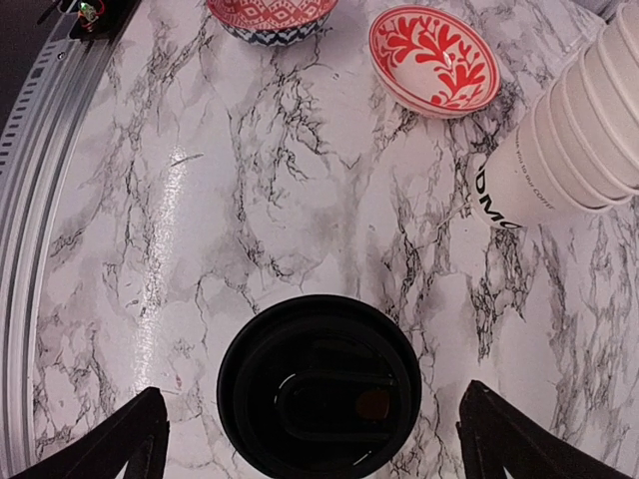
Relative to the camera, point (539,40) is deeper than point (276,450) by 212 millimeters.
Taking depth into account, the lid at (319,389) and point (337,303) are 36 millimeters apart.
As for point (319,27) and the lid at (319,389), the farther away is point (319,27).
From the viewpoint of this photo, point (337,303) is 139 millimeters away.
The distance of point (319,27) from point (427,395) is about 315 millimeters.
